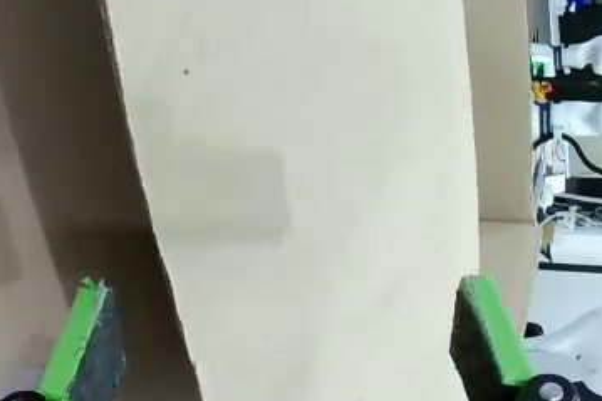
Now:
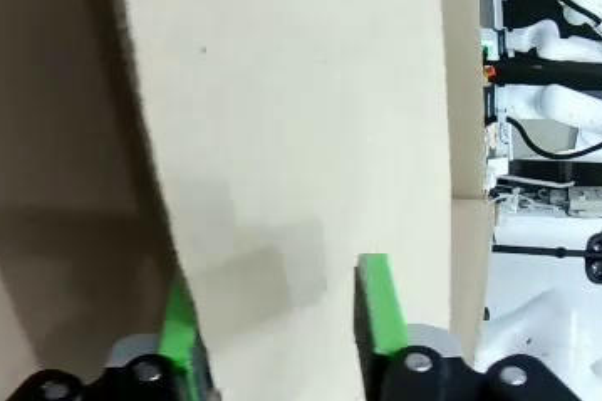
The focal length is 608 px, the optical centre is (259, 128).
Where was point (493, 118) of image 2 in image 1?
[550, 135]
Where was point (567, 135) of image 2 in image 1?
out of view
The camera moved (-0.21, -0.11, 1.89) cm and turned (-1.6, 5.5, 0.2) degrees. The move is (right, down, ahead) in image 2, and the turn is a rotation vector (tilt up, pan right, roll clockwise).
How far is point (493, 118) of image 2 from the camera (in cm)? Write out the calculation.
Same point in image 1: (550, 135)
Lens distortion: too large to triangulate
Depth by eye ~ 192.5 cm
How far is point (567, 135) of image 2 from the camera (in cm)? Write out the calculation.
Same point in image 1: out of view, so can't triangulate
Depth by eye ~ 187.4 cm
